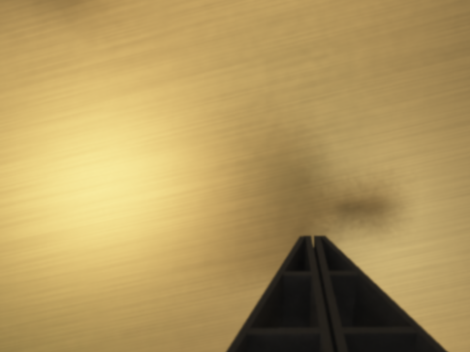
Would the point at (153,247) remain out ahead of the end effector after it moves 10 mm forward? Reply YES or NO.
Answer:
YES
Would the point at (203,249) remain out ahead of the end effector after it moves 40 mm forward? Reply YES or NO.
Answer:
NO
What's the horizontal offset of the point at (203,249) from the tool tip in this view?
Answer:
36 mm to the left
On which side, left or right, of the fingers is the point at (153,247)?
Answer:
Left
